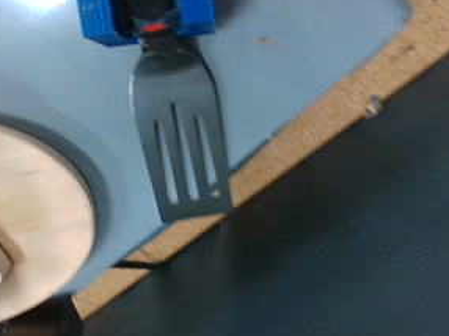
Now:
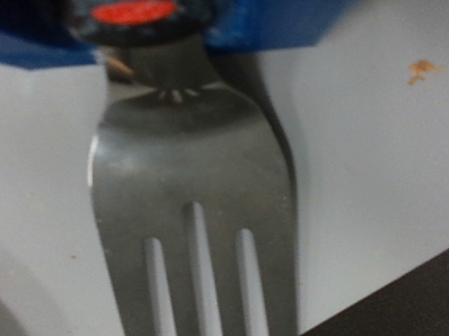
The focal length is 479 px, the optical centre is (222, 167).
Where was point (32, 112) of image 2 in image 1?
[105, 66]
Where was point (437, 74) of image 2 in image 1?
[271, 42]
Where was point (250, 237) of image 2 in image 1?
[201, 118]
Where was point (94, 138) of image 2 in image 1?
[133, 76]
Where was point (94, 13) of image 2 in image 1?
[142, 28]
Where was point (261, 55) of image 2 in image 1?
[197, 38]
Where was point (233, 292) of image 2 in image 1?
[196, 146]
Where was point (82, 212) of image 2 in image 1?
[127, 111]
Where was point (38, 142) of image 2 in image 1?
[107, 79]
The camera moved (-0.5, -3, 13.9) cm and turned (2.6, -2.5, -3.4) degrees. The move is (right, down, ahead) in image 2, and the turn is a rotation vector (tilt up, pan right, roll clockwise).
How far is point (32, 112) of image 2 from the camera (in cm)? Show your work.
Match in image 1: (105, 66)
Lens distortion: small
With the camera's turn undone = (105, 66) rotated by (-2.6, 2.5, 3.4) degrees = (133, 83)
Shift in x = 133 - 32 = 101 px
Pixels from centre = 133 - 222 = -89 px
Depth = (focal length × move right - pixels from centre × move ahead) / shift = (479 × (-0.5) - (-89) × 13.9) / 101 = (-239.5 - (-1237.1)) / 101 = 997.6 / 101 = 9.9 cm
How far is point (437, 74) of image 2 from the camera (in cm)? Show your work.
Match in image 1: (271, 42)
Lens distortion: small
With the camera's turn undone = (271, 42) rotated by (-2.6, 2.5, 3.4) degrees = (298, 68)
Shift in x = 298 - 437 = -139 px
Pixels from centre = 298 - 222 = 76 px
Depth = (focal length × move right - pixels from centre × move ahead) / shift = (479 × (-0.5) - 76 × 13.9) / (-139) = (-239.5 - 1056.4) / (-139) = -1295.9 / (-139) = 9.3 cm
